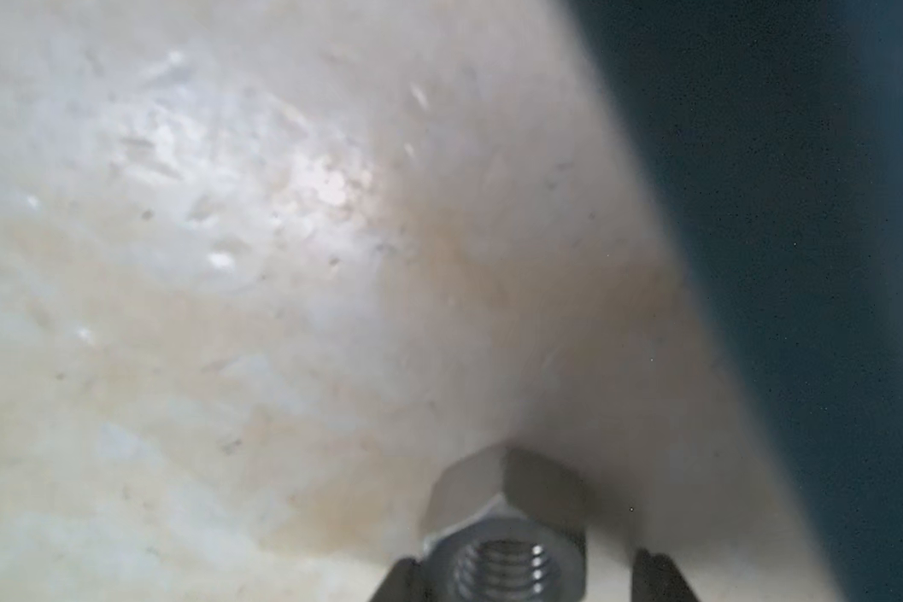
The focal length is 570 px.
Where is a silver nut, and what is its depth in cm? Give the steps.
Pixel: (504, 526)
Edge pixels: (423, 536), (584, 540)
Span in the image = sqrt((584 - 423)**2 + (540 - 536)**2) = 161 px
Real span ~ 2.3 cm
Depth = focal length * real span / span in the image = 570 * 2.3 / 161 = 8.1 cm
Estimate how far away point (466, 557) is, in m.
0.09
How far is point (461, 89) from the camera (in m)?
0.07
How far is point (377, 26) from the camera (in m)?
0.06
